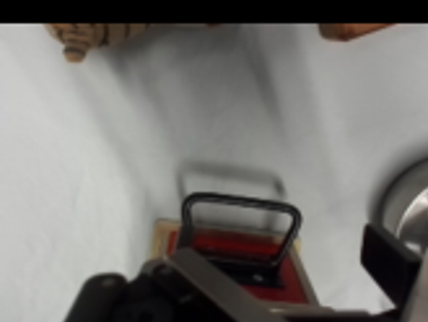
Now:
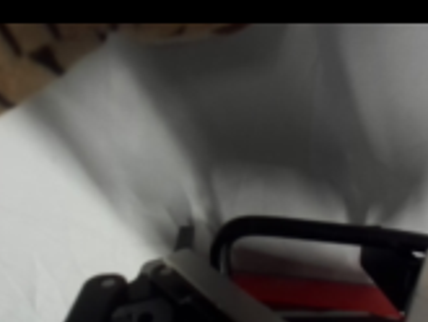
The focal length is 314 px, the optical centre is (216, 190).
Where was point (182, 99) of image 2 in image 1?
[186, 63]
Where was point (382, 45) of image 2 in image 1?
[277, 42]
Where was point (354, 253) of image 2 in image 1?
[277, 165]
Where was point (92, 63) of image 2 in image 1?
[144, 41]
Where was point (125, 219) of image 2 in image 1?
[146, 135]
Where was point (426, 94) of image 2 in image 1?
[300, 68]
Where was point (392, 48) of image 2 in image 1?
[282, 44]
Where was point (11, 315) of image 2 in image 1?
[55, 215]
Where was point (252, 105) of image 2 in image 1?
[220, 68]
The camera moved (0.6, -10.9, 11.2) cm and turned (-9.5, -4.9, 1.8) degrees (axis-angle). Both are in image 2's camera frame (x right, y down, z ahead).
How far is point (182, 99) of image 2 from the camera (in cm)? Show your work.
Same point in image 1: (186, 63)
Lens distortion: small
With the camera's turn undone = (186, 63) rotated by (9.5, 4.9, -1.8) degrees = (206, -1)
Shift in y = -1 - 99 = -100 px
Pixels from centre = -1 - 190 = -191 px
Depth = (focal length * move down - pixels from centre * move ahead) / shift = (314 * (-10.9) - (-191) * 11.2) / (-100) = (-3422.6 - (-2139.2)) / (-100) = -1283.4 / (-100) = 12.8 cm
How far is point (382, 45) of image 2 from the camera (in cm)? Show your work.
Same point in image 1: (277, 42)
Lens distortion: small
With the camera's turn undone = (277, 42) rotated by (9.5, 4.9, -1.8) degrees = (307, -35)
Shift in y = -35 - 45 = -80 px
Pixels from centre = -35 - 190 = -225 px
Depth = (focal length * move down - pixels from centre * move ahead) / shift = (314 * (-10.9) - (-225) * 11.2) / (-80) = (-3422.6 - (-2520)) / (-80) = -902.6 / (-80) = 11.3 cm
